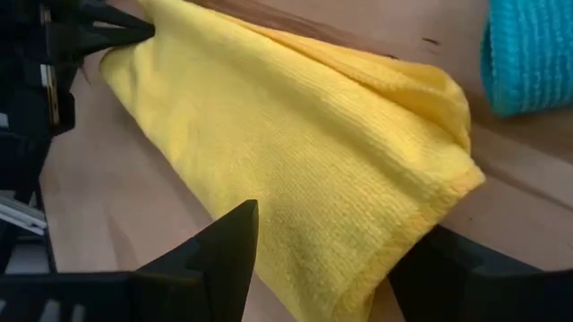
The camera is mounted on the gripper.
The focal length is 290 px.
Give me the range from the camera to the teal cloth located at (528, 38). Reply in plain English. The camera is 74 millimeters from the teal cloth.
